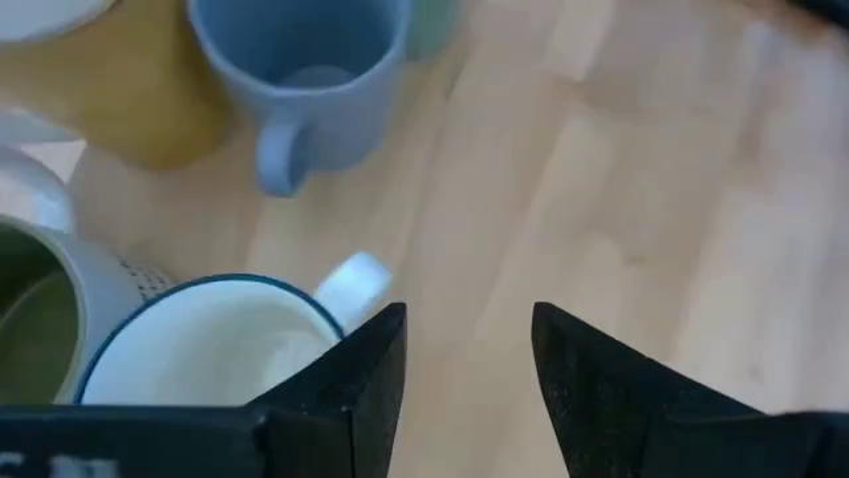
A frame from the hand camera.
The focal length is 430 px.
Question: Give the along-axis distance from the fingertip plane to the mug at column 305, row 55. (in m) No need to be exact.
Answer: 0.18 metres

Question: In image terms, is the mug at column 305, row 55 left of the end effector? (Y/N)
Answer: Y

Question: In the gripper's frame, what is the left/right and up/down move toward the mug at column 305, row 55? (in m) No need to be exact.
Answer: 0.08 metres to the left, 0.07 metres up

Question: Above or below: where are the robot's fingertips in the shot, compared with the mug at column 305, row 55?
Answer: below

